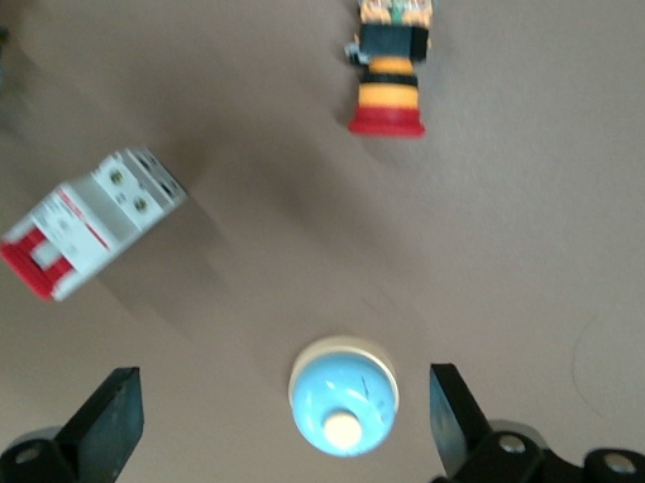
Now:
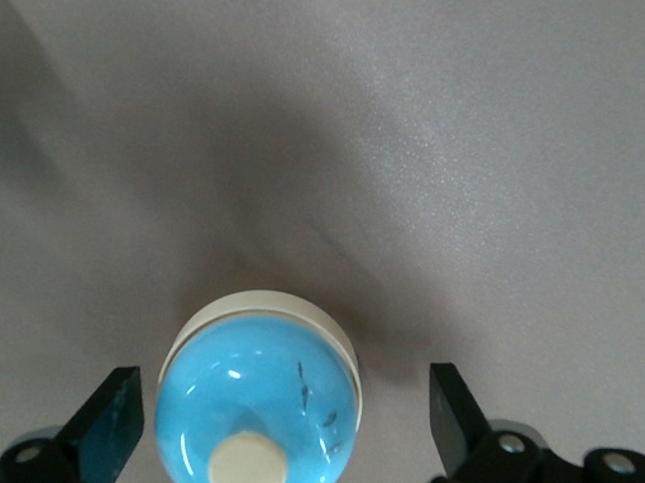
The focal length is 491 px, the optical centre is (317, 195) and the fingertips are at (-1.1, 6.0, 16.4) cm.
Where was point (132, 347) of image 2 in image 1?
[273, 372]
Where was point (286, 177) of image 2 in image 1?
[348, 275]
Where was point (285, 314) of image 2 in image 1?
[353, 352]
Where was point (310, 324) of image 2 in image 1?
[367, 356]
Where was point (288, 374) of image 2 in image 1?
[357, 383]
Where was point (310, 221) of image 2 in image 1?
[362, 298]
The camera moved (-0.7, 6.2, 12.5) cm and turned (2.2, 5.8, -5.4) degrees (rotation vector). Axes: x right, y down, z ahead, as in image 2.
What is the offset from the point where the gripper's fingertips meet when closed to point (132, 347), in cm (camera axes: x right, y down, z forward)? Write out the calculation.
Same point in image 1: (273, 372)
Lens distortion: small
With the camera's turn undone = (273, 372) rotated by (-2.2, -5.8, 5.4) degrees = (203, 389)
Parallax in x = 203 - 132 = 71 px
Pixels from centre = 203 - 317 = -114 px
Depth = (focal length * move right - pixels from centre * move ahead) / parallax = (491 * (-0.7) - (-114) * 12.5) / 71 = (-343.7 - (-1425)) / 71 = 1081.3 / 71 = 15.2 cm
Right of the camera = (x - centre x) * depth / focal length = (132 - 317) * 15.2 / 491 = -5.7 cm
Down from the camera = (y - centre y) * depth / focal length = (347 - 195) * 15.2 / 491 = 4.7 cm
Offset = (right, down, depth) - fingertips = (-5.7, 4.7, 15.2) - (-1.1, 6.0, 16.4) = (-4.6, -1.3, -1.2) cm
Between the fingers? maybe
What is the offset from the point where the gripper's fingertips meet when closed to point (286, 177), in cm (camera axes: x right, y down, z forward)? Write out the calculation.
Same point in image 1: (348, 275)
Lens distortion: small
With the camera's turn undone = (348, 275) rotated by (-2.2, -5.8, 5.4) degrees = (290, 295)
Parallax in y = 295 - 177 = 118 px
Pixels from centre = 295 - 195 = 100 px
Depth = (focal length * move down - pixels from centre * move ahead) / parallax = (491 * 6.2 - 100 * 12.5) / 118 = (3044.2 - 1250) / 118 = 1794.2 / 118 = 15.2 cm
Right of the camera = (x - centre x) * depth / focal length = (286 - 317) * 15.2 / 491 = -1.0 cm
Down from the camera = (y - centre y) * depth / focal length = (177 - 195) * 15.2 / 491 = -0.6 cm
Offset = (right, down, depth) - fingertips = (-1.0, -0.6, 15.2) - (-1.1, 6.0, 16.4) = (0.1, -6.6, -1.2) cm
Between the fingers? no
